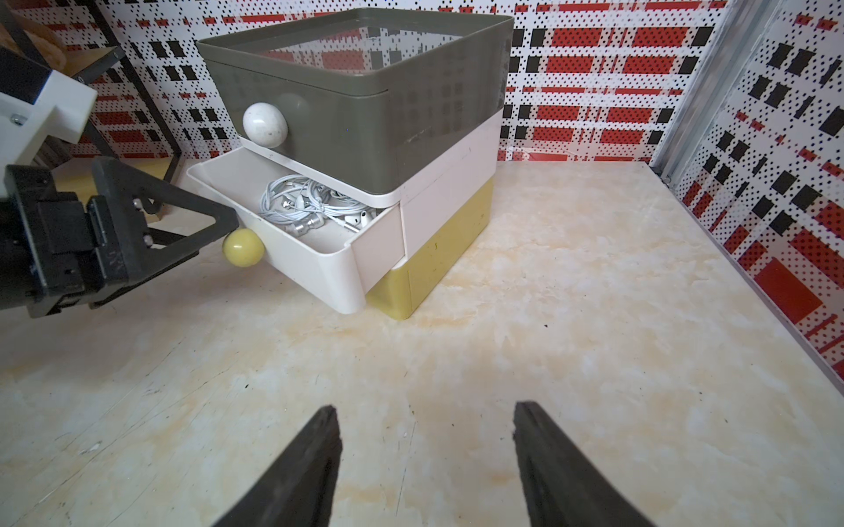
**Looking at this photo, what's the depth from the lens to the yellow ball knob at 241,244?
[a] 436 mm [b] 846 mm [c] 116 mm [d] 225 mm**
[d] 225 mm

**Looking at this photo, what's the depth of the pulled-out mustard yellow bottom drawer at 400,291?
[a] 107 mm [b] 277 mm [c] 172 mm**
[b] 277 mm

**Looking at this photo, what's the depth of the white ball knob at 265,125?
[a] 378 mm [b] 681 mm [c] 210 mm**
[c] 210 mm

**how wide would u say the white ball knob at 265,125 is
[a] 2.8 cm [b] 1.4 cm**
[a] 2.8 cm

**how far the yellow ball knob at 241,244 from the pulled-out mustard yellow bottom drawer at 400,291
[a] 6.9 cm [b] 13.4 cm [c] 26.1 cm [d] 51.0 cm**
[b] 13.4 cm

